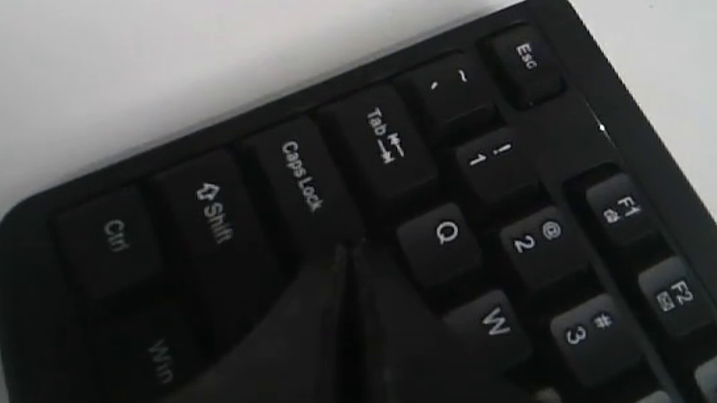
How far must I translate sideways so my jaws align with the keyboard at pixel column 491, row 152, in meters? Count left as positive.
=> -0.031
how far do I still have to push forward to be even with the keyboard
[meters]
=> 0.026
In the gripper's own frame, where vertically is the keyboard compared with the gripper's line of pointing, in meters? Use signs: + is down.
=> -0.024
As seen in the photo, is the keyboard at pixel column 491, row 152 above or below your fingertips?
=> above
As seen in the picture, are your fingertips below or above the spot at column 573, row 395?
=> above
